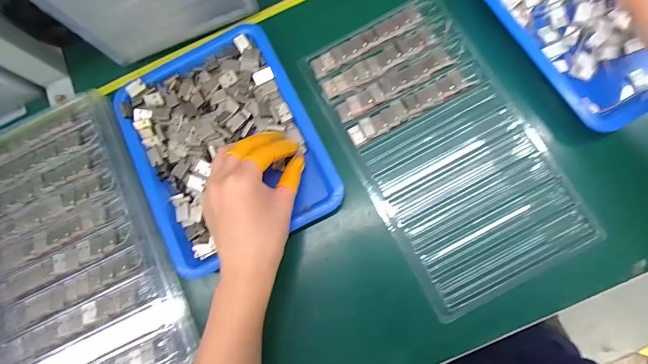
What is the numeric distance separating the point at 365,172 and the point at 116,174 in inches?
9.72

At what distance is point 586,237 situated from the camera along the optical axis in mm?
301

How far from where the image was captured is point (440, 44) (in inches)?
13.50

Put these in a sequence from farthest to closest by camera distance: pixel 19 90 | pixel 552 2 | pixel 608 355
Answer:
pixel 608 355 → pixel 19 90 → pixel 552 2

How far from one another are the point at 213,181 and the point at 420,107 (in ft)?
0.681

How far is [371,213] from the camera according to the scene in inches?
13.11

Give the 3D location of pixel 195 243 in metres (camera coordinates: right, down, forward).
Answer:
(-0.126, 0.060, 0.333)

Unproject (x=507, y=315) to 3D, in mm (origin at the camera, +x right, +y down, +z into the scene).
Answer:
(163, 118, 301)

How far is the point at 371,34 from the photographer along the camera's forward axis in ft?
1.156

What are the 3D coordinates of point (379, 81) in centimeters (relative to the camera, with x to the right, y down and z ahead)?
(5.6, -10.2, 34.3)

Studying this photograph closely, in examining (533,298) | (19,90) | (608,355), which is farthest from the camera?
(608,355)

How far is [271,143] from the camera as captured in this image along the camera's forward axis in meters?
0.298

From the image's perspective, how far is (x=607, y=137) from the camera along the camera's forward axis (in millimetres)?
334

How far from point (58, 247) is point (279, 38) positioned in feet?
1.048

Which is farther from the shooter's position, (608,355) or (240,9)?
(608,355)

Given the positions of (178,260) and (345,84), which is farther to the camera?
(345,84)

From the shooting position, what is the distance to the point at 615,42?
317 millimetres

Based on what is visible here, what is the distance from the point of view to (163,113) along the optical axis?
341 millimetres

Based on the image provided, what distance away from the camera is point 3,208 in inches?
13.31

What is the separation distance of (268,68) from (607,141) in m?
0.345

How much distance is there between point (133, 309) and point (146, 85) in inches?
8.70
